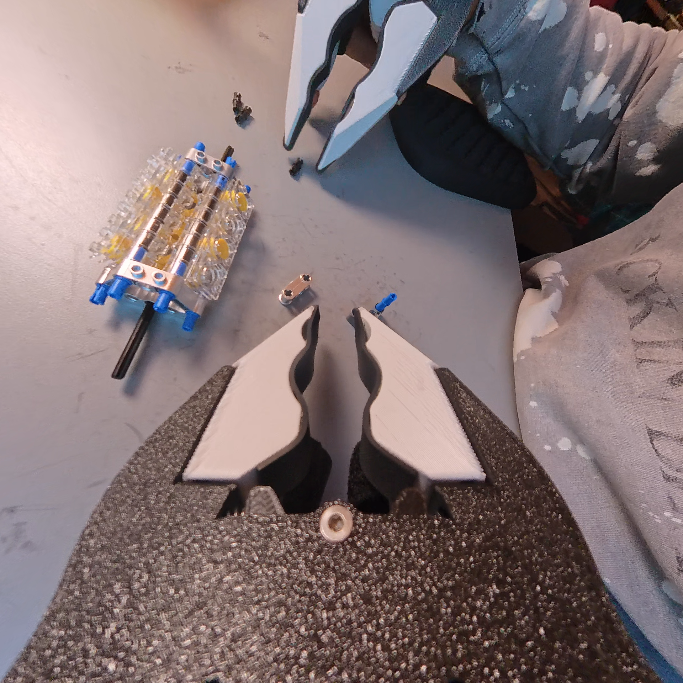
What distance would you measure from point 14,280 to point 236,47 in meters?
0.234

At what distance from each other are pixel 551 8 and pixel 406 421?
0.357 meters

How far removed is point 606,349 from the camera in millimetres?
192

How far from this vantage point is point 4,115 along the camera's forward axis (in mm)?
137

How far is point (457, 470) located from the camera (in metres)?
0.065

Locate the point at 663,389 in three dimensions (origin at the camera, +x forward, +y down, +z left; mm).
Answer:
(167, 28, -187)

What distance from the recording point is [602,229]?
1.027m

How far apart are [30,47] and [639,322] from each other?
1.295 feet

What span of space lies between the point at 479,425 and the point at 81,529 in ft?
0.458

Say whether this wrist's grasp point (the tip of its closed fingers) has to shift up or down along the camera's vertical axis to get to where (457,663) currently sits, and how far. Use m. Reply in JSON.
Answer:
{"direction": "down", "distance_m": 0.057}

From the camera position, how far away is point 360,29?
0.205m

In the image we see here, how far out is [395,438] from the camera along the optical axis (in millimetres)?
72

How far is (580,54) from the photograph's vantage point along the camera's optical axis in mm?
252

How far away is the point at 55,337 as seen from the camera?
117 millimetres

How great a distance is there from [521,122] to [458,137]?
80 mm

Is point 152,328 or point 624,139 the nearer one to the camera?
point 152,328

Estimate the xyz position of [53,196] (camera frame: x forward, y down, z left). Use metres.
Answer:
(0.135, -0.068, 0.135)

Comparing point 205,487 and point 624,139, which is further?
point 624,139

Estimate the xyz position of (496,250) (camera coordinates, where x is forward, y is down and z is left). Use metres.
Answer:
(0.275, -0.088, -0.149)

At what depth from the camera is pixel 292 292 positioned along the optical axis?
0.529 feet

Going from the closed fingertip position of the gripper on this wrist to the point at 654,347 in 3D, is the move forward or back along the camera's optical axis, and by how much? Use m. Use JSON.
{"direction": "forward", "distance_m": 0.026}

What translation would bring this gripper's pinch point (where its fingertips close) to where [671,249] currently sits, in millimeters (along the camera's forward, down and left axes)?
(39, -47, -221)

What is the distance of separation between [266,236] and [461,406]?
14.9cm

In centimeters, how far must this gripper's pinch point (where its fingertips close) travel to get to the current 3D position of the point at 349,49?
22.2

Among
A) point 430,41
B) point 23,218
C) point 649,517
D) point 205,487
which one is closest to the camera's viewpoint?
point 205,487

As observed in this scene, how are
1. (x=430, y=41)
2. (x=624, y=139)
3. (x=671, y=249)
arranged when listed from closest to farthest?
(x=430, y=41), (x=671, y=249), (x=624, y=139)

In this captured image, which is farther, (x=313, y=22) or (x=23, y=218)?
(x=313, y=22)
